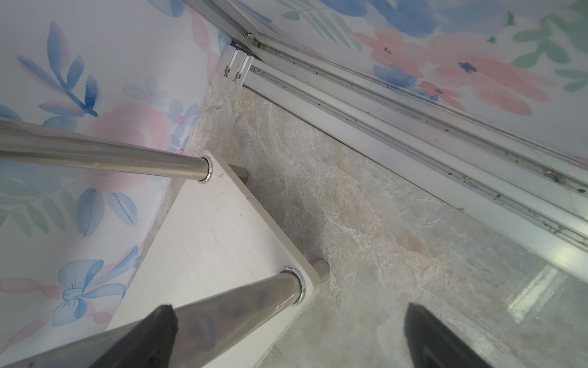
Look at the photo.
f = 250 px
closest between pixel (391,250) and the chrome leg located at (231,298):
chrome leg located at (231,298)
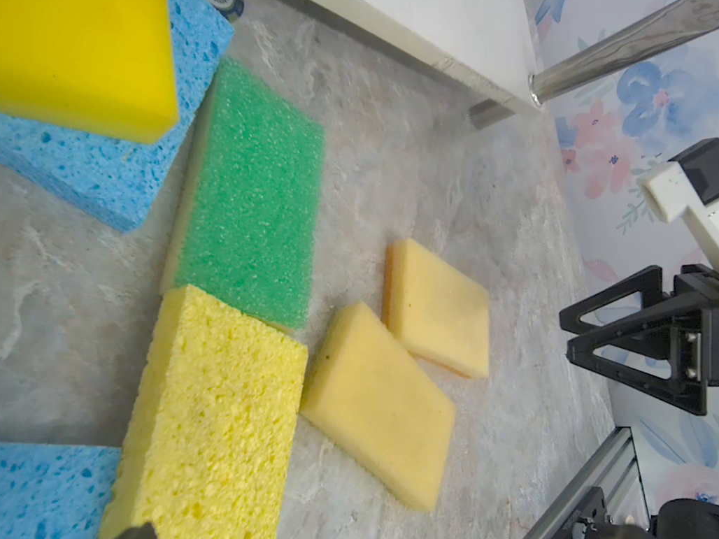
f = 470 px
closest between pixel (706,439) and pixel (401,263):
pixel (401,263)
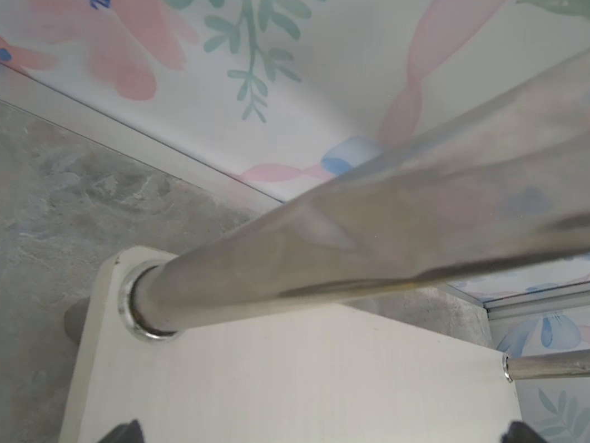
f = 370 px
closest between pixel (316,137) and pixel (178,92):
pixel (178,92)
